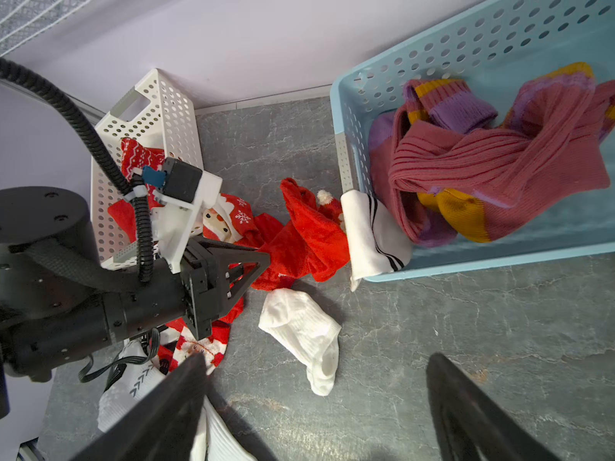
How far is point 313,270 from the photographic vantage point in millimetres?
301

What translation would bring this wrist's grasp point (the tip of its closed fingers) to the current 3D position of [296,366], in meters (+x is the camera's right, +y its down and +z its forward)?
(-0.016, 0.112, 0.237)

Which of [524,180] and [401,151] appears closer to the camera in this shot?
[524,180]

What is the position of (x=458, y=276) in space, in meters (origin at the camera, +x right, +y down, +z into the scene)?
(0.158, 0.044, 0.266)

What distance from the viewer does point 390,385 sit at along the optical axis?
10.97 inches

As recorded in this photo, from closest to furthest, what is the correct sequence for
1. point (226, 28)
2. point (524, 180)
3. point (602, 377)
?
point (524, 180) → point (602, 377) → point (226, 28)

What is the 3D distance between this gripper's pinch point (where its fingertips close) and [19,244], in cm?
16.0

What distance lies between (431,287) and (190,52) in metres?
0.447

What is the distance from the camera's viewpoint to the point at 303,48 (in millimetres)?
324

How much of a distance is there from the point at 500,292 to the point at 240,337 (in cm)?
32.7

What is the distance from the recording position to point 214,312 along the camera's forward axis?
8.66 inches

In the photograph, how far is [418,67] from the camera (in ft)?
0.889

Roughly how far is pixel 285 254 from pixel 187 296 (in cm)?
13.7

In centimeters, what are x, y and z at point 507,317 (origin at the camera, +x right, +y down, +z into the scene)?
(19.1, 7.8, 24.3)

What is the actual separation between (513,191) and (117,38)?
542mm

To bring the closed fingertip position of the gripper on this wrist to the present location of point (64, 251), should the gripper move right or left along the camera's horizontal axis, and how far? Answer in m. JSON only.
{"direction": "left", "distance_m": 0.138}

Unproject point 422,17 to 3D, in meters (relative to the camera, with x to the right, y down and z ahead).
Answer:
(0.120, -0.207, 0.261)

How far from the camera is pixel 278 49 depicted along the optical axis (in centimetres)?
33.7

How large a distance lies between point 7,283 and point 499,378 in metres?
0.362

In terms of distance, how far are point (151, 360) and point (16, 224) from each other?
0.339 m

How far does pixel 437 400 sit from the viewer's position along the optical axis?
3.40 inches

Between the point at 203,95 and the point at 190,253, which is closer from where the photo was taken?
the point at 190,253

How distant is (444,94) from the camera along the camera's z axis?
259mm

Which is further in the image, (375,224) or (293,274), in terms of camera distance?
(293,274)

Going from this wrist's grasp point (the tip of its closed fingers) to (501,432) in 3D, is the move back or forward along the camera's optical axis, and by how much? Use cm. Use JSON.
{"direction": "back", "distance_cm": 3.9}

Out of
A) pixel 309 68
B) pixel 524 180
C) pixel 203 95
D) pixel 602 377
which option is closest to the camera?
pixel 524 180

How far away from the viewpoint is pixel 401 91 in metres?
0.299
